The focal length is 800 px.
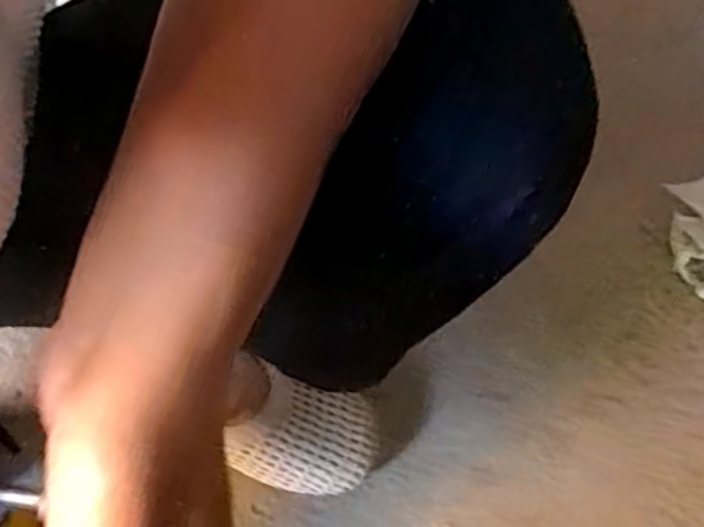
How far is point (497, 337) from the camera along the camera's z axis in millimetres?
704

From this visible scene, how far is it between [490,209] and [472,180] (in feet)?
0.051

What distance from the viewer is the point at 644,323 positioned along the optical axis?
2.412ft

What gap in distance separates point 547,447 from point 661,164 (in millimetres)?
346

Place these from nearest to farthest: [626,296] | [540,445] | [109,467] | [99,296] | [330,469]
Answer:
1. [109,467]
2. [99,296]
3. [330,469]
4. [540,445]
5. [626,296]

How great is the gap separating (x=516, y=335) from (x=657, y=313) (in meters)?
0.142

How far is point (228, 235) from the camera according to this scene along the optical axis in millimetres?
222

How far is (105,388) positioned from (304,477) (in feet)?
1.354

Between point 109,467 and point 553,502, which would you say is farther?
point 553,502

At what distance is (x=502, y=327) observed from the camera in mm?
708

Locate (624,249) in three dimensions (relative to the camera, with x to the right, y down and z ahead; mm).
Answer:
(261, -13, 776)

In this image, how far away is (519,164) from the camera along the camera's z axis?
34.1cm

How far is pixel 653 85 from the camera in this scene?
889 millimetres

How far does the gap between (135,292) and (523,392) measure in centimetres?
52.1

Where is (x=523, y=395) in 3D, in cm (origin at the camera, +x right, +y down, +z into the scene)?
(14.6, 11.2, 67.8)

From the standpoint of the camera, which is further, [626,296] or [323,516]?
[626,296]

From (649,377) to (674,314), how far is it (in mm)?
77

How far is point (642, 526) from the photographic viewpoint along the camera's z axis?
627mm

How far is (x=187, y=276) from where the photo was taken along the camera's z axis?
21.5cm

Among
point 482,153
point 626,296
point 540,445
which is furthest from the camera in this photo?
point 626,296

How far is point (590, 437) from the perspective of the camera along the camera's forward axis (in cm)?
66.6

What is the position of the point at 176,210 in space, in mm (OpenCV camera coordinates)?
(-50, -15, 224)

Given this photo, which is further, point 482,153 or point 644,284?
point 644,284
